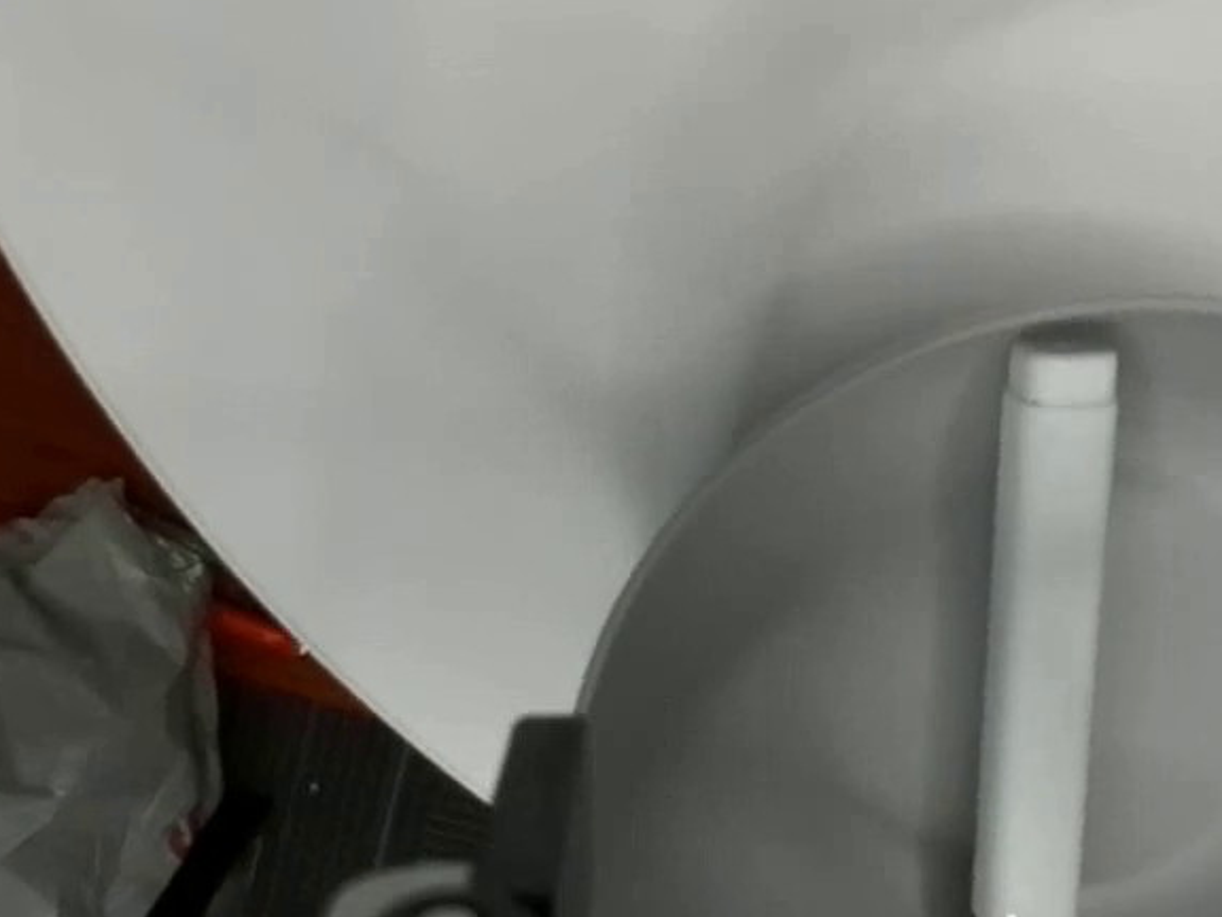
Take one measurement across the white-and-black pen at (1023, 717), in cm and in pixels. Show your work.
True size ≈ 1.8 cm
Opposite edges: (982, 714), (1090, 722)
Size in pixels = √((1090 - 982)² + (722 - 714)²) = 108 px
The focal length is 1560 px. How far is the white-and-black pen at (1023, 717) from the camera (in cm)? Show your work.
Distance = focal length × true size / size in pixels = 1560 × 1.8 / 108 = 26.0 cm
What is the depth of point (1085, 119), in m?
0.269
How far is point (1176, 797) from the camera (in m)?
0.304
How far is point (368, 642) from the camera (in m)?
0.306
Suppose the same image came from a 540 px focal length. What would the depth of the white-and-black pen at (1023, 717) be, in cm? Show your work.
Distance = focal length × true size / size in pixels = 540 × 1.8 / 108 = 9.0 cm
